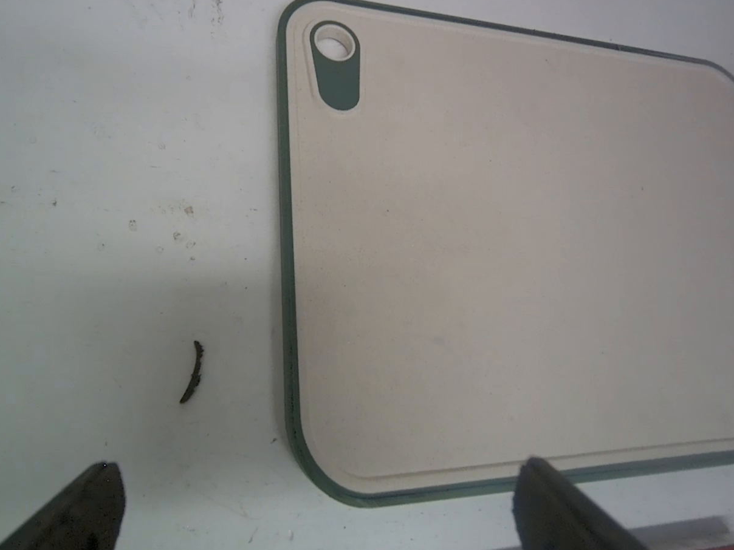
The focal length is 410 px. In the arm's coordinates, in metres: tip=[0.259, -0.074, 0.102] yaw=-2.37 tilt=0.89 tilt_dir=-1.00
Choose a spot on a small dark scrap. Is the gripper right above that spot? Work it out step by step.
Small dark scrap: at (195, 378)
Spot straight below the gripper: (274, 455)
Error right in the image ≈ -0.037 m
Error up in the image ≈ 0.029 m
Image right, in the arm's axes = (cos(yaw), sin(yaw)) = (cos(-2.37), sin(-2.37)) = (-0.717, -0.697)
Image up, in the arm's axes = (-sin(yaw), cos(yaw)) = (0.697, -0.717)
Move = error right · image right + error up · image up = -0.037 · (-0.717, -0.697) + 0.029 · (0.697, -0.717) = (0.047, 0.005) m
New position = tip + move = (0.259, -0.074) + (0.047, 0.005) = (0.306, -0.069) m
Length of the move = √(0.047² + 0.005²) = 0.047 m
Lined up (within 0.02 m)? 0.047 ≥ 0.02, so no
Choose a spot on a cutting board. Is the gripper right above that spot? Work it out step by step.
Cutting board: at (564, 287)
Spot straight below the gripper: (274, 455)
Error right in the image ≈ 0.166 m
Error up in the image ≈ 0.081 m
Image right, in the arm's axes = (cos(yaw), sin(yaw)) = (cos(-2.37), sin(-2.37)) = (-0.717, -0.697)
Image up, in the arm's axes = (-sin(yaw), cos(yaw)) = (0.697, -0.717)
Move = error right · image right + error up · image up = 0.166 · (-0.717, -0.697) + 0.081 · (0.697, -0.717) = (-0.063, -0.174) m
New position = tip + move = (0.259, -0.074) + (-0.063, -0.174) = (0.196, -0.248) m
Length of the move = √((-0.063)² + (-0.174)²) = 0.185 m
Lined up (within 0.02 m)? 0.185 ≥ 0.02, so no
